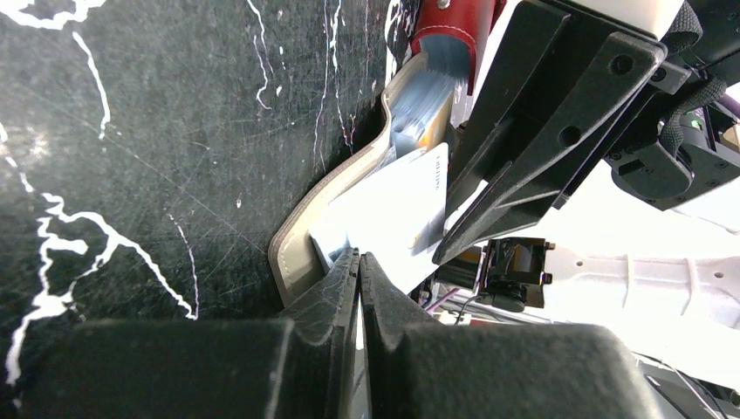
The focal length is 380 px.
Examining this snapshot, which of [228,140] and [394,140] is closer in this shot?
[228,140]

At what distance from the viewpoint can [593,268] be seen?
0.426 m

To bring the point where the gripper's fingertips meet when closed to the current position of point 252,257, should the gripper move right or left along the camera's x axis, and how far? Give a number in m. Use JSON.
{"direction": "left", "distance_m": 0.026}

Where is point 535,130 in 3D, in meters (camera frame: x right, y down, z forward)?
(0.084, -0.040, 0.183)

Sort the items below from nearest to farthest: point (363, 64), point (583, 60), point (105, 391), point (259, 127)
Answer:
point (105, 391)
point (259, 127)
point (363, 64)
point (583, 60)

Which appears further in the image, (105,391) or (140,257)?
(140,257)

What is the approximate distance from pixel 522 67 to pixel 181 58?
15.8 cm

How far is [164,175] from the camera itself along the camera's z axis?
2.57 inches

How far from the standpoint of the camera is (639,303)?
402 mm

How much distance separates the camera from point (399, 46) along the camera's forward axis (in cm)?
17.9

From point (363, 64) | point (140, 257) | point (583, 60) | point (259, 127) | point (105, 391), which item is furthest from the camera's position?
point (583, 60)

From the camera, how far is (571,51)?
16.7cm

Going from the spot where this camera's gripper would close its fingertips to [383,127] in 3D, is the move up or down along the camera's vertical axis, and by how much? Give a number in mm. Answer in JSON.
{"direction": "up", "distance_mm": 53}

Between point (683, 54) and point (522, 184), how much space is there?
0.415 feet

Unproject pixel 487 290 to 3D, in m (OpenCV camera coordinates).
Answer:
(0.157, 0.097, 0.477)

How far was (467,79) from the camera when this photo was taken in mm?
217

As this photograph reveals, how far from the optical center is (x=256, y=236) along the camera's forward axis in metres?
0.097

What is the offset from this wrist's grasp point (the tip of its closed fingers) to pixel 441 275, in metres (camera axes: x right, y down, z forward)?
(0.106, 0.065, 0.353)

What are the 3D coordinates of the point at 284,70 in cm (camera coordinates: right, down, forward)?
(-2.0, -3.5, 9.3)

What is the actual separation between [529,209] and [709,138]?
137 millimetres

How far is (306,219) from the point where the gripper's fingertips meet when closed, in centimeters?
4.0

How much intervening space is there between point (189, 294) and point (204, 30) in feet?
0.168

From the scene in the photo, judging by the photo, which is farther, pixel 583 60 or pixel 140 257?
pixel 583 60

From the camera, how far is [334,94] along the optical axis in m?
0.123

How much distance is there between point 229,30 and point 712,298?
1.637 ft

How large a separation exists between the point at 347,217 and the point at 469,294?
0.415m

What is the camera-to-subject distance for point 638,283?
40.2 cm
